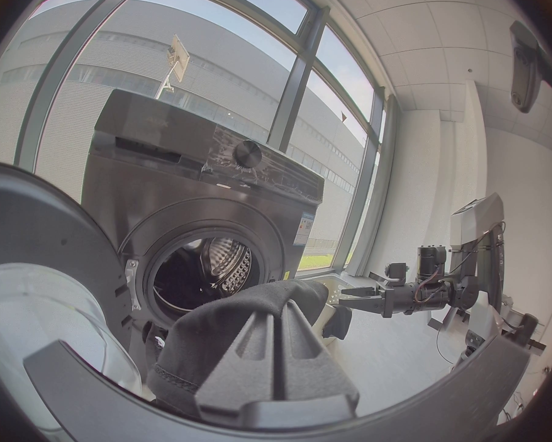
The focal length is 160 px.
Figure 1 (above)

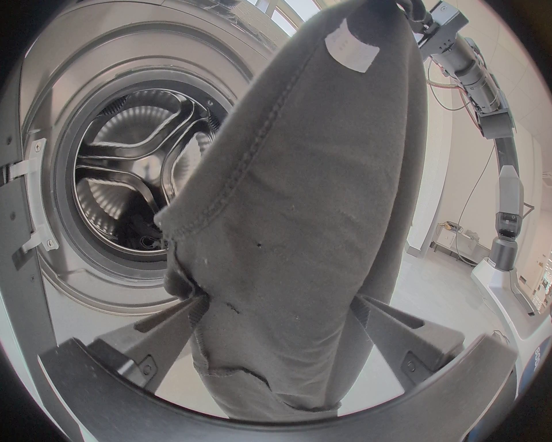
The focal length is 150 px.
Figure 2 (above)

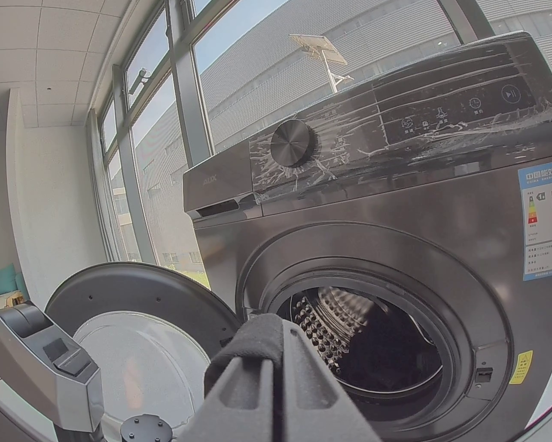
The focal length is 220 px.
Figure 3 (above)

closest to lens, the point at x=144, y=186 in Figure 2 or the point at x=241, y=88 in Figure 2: the point at x=241, y=88 in Figure 2
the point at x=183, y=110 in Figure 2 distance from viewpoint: 346 mm
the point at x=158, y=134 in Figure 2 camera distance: 308 mm
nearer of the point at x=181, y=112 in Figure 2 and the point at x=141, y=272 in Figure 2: the point at x=141, y=272 in Figure 2
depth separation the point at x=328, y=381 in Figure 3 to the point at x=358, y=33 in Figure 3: 673 mm
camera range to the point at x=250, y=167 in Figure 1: 315 mm
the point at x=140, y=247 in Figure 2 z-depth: 224 mm
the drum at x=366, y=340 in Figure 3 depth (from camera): 520 mm
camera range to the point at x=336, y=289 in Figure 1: 859 mm
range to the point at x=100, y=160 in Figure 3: 2862 mm
